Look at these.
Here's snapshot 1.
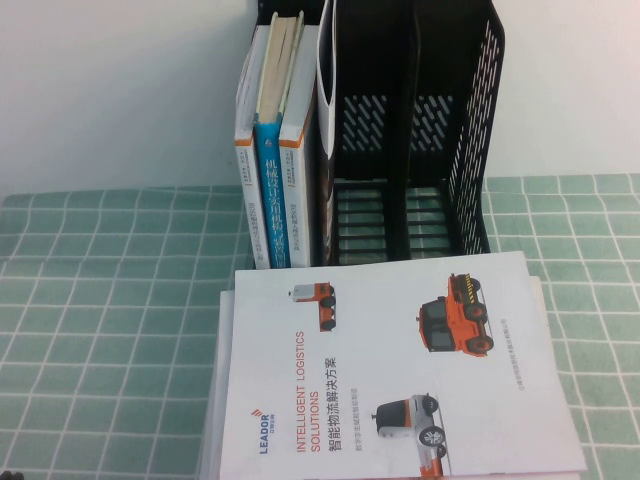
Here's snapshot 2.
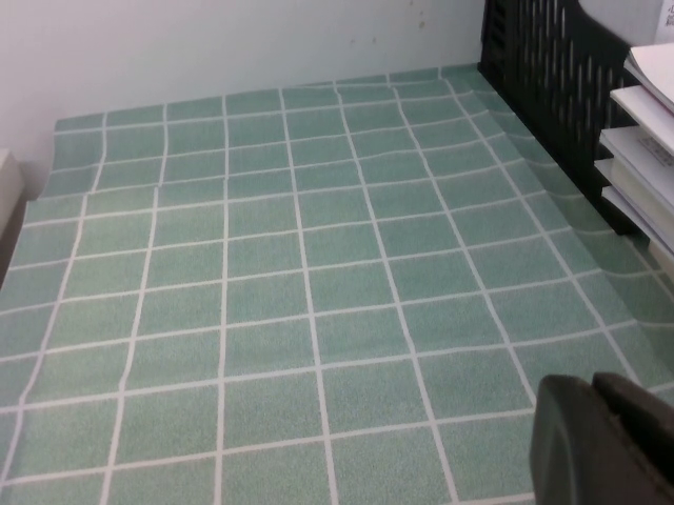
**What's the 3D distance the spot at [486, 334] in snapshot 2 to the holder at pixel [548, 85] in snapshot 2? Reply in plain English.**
Going straight from the spot at [486, 334] in snapshot 2 to the holder at pixel [548, 85] in snapshot 2 covers 21.2 centimetres.

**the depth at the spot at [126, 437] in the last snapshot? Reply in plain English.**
The spot at [126, 437] in the last snapshot sits 29.8 centimetres from the camera.

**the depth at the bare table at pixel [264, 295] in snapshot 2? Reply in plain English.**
The bare table at pixel [264, 295] in snapshot 2 is at a depth of 36.9 centimetres.

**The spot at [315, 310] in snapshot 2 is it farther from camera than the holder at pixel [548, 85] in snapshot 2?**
No.

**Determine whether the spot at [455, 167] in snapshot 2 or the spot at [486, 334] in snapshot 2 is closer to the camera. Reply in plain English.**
In the comparison between the spot at [455, 167] in snapshot 2 and the spot at [486, 334] in snapshot 2, the closer to the camera is the spot at [486, 334] in snapshot 2.

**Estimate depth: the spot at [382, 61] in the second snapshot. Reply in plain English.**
Looking through the camera, the spot at [382, 61] in the second snapshot is about 57.4 centimetres away.

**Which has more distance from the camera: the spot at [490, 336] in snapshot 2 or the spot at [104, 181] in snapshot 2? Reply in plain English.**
Between the spot at [104, 181] in snapshot 2 and the spot at [490, 336] in snapshot 2, the more distant from the lens is the spot at [104, 181] in snapshot 2.

